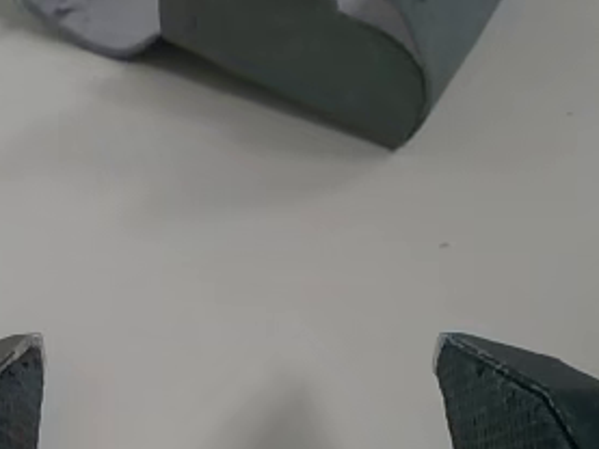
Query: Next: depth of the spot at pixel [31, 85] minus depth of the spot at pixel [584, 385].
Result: About 9.9 centimeters further away.
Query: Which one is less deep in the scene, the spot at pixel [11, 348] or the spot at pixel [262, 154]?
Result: Should be the spot at pixel [11, 348].
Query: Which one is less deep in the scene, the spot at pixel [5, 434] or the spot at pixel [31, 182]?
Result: the spot at pixel [5, 434]
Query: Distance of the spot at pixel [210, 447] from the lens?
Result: Estimated at 12.8 centimeters.
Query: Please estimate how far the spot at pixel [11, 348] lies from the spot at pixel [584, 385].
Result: Roughly 5.8 centimeters in a straight line.
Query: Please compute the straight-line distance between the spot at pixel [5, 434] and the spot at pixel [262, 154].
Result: Estimated: 9.7 centimeters.
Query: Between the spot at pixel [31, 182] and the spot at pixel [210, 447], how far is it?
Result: Around 6.9 centimeters, point to point.
